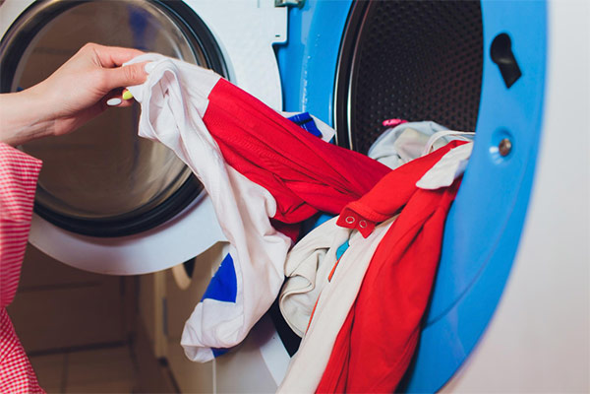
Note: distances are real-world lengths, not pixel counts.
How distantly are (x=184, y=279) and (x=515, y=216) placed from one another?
906 mm

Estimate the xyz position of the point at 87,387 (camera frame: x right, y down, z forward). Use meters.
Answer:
(-0.67, 0.61, 1.64)

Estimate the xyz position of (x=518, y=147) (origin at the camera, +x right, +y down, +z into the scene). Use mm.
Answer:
(158, -35, 360)

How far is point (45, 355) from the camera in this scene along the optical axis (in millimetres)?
1862

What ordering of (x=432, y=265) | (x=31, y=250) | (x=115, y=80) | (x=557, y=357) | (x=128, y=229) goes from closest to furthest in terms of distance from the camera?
(x=557, y=357) < (x=432, y=265) < (x=115, y=80) < (x=128, y=229) < (x=31, y=250)

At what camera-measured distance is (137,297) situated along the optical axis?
190 cm

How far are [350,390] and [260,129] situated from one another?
0.31m

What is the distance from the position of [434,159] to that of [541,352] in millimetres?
228

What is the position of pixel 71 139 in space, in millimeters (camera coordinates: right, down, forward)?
(-348, -89, 790)

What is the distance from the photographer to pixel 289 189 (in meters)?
0.67

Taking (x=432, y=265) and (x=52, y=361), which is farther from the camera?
(x=52, y=361)

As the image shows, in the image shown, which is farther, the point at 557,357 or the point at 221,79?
the point at 221,79

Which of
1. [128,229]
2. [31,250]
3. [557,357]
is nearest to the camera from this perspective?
[557,357]

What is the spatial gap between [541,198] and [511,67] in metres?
0.10

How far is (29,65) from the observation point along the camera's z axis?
28.0 inches

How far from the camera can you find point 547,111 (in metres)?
0.33

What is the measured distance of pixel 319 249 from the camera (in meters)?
0.65

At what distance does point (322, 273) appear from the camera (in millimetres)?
621

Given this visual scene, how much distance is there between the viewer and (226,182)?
60cm

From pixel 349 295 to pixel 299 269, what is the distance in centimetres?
14

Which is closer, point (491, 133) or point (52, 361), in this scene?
point (491, 133)

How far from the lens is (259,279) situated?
611 millimetres

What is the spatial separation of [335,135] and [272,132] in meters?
0.19
